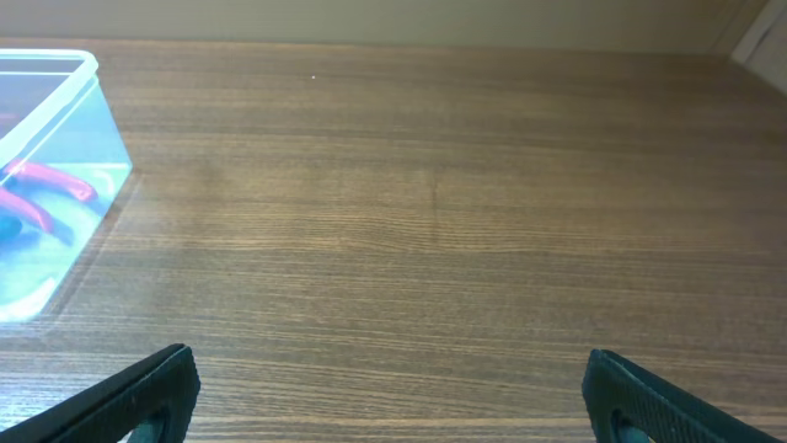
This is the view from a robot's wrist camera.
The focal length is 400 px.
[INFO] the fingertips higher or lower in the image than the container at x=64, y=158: lower
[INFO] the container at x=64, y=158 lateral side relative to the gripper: left
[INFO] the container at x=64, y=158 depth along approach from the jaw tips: 20 centimeters
